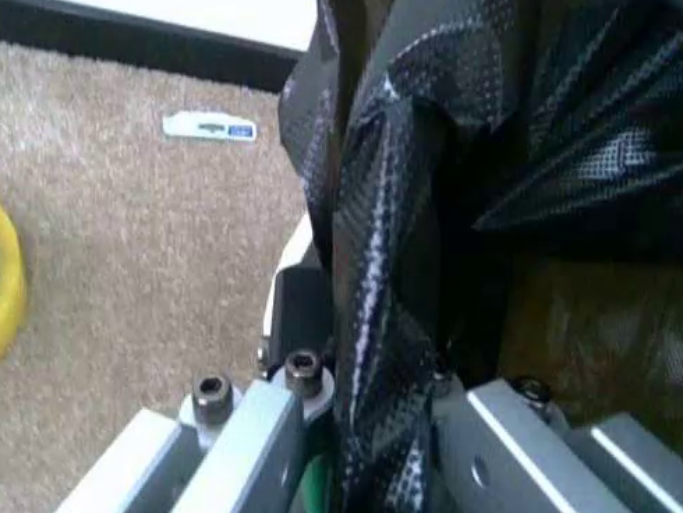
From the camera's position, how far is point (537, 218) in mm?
116

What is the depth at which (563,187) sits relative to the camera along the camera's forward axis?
112 mm

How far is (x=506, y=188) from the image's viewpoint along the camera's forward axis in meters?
0.11

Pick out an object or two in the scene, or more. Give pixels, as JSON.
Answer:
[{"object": "garbage bag", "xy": [409, 183]}]

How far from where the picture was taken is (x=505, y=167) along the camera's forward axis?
0.371 feet
